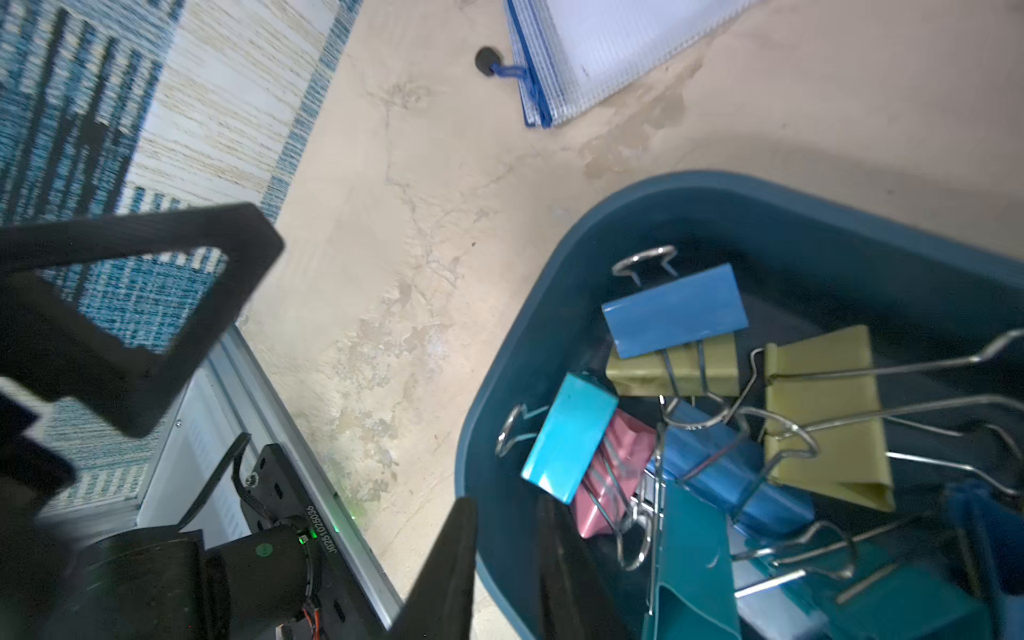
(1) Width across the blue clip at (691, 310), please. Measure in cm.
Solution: The physical width of the blue clip at (691, 310) comes out to 2.4 cm.
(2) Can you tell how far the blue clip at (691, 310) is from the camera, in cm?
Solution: In camera coordinates, the blue clip at (691, 310) has a depth of 14.4 cm.
